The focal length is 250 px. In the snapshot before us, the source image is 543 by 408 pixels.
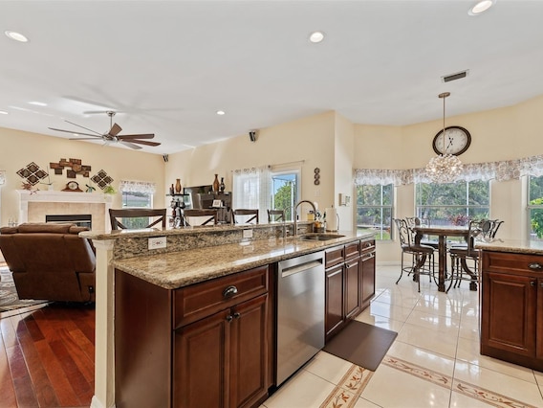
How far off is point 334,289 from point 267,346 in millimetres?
944

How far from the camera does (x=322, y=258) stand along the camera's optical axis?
7.08 feet

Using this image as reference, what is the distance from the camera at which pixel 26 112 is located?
4.46 m

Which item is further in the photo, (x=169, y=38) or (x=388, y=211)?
(x=388, y=211)

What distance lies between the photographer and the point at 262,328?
5.18 ft

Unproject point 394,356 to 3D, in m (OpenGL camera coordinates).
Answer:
(1.04, -1.30, -2.17)

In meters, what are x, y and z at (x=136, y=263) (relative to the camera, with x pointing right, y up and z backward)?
(-0.77, -0.34, -1.42)

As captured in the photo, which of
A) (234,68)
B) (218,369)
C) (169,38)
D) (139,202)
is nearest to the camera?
(218,369)

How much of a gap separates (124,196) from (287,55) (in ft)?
20.8

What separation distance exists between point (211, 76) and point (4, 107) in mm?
3893

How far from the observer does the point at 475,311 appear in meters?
3.06

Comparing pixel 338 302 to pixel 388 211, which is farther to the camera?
pixel 388 211

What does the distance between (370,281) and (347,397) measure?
1656mm

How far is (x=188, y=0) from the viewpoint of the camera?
206 centimetres

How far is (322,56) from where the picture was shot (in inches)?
112

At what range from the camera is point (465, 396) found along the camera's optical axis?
5.62ft

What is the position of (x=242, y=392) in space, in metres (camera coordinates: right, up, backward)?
(-0.17, -1.08, -1.46)

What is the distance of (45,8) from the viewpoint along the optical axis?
83.8 inches

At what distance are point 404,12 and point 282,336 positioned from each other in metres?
2.82

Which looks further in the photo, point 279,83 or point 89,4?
point 279,83

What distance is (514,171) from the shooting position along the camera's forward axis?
422 centimetres

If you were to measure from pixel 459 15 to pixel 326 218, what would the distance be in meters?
3.05

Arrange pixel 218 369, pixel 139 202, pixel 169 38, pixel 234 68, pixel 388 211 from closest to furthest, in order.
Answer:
pixel 218 369, pixel 169 38, pixel 234 68, pixel 388 211, pixel 139 202
